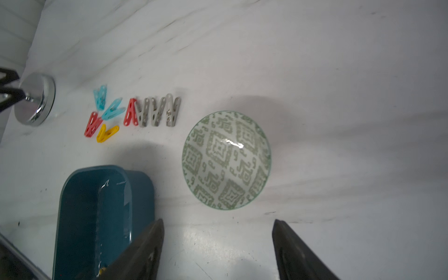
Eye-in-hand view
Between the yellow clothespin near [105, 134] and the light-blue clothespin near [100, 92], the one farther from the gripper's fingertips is the light-blue clothespin.
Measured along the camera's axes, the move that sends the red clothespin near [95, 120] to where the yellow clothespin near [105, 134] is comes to 0.030 meters right, 0.030 meters down and 0.011 meters back.
